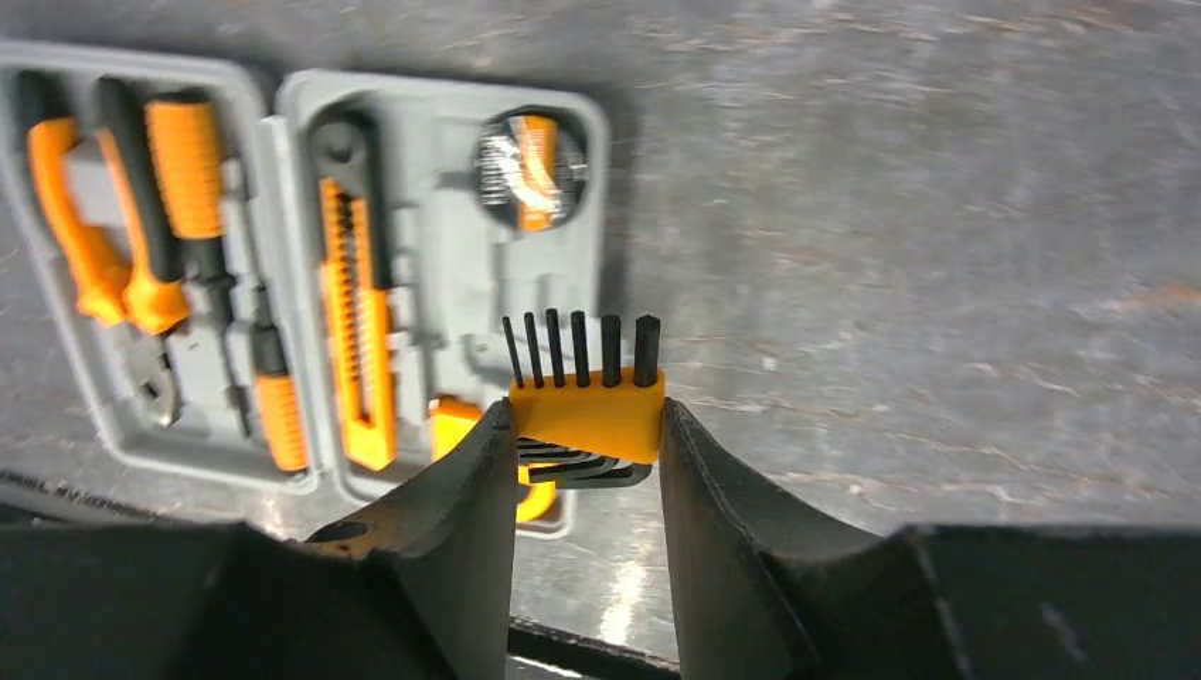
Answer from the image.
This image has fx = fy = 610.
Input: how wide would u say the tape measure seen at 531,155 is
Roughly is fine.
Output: 4 centimetres
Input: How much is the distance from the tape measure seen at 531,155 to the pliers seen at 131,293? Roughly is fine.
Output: 19 centimetres
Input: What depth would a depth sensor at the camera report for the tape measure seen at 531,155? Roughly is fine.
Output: 22 centimetres
